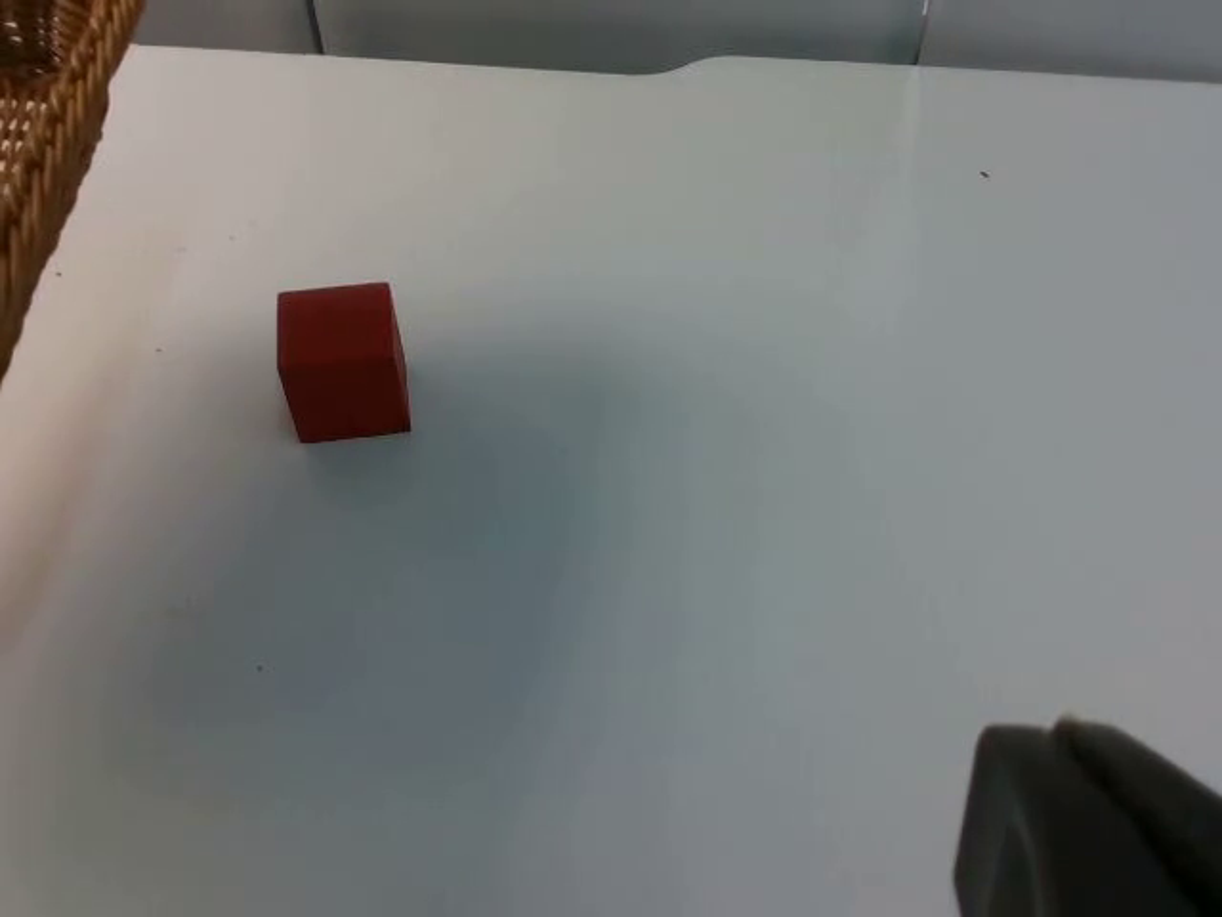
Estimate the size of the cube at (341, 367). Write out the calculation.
Physical size ≈ 6.4 cm
Opposite edges: (333, 289), (349, 435)
Size in the image = √((349 - 333)² + (435 - 289)²) = 147 px
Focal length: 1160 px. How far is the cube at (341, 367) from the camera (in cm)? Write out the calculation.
Distance = focal length · physical size / size in the image = 1160 · 6.4 / 147 = 50.5 cm
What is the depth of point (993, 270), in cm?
60.4
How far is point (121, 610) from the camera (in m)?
0.463
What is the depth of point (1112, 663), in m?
0.445
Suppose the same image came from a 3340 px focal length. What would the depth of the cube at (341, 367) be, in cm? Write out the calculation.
Distance = focal length · physical size / size in the image = 3340 · 6.4 / 147 = 145.4 cm
